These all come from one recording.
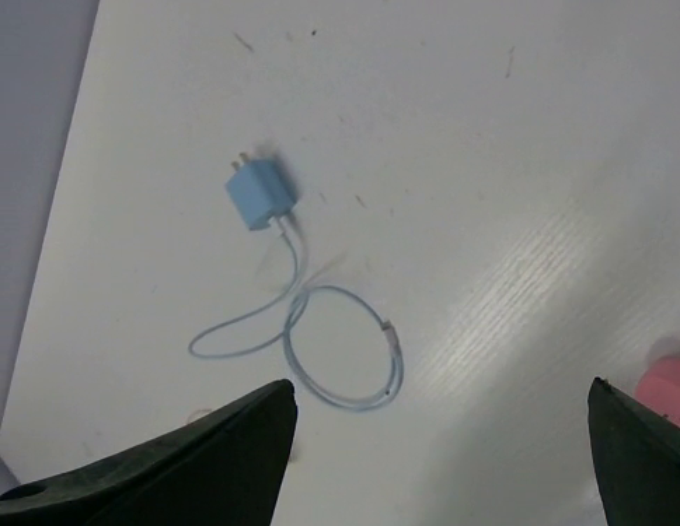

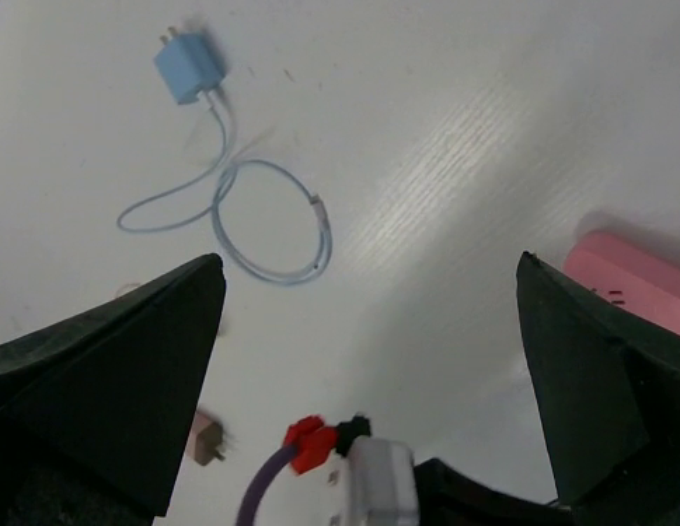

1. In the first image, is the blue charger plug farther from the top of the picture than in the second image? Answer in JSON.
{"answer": "yes"}
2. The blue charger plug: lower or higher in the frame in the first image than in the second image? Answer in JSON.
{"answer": "lower"}
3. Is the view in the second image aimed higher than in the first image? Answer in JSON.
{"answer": "no"}
